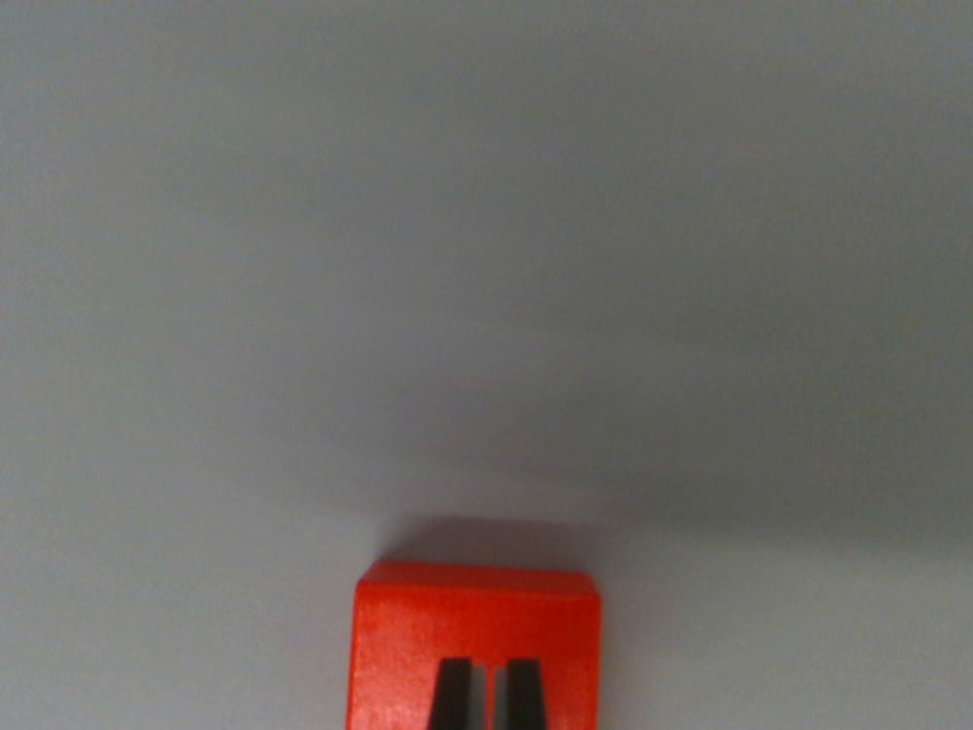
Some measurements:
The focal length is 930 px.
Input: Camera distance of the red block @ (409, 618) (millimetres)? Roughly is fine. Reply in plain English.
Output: The red block @ (409, 618) lies at roughly 165 millimeters from the camera.
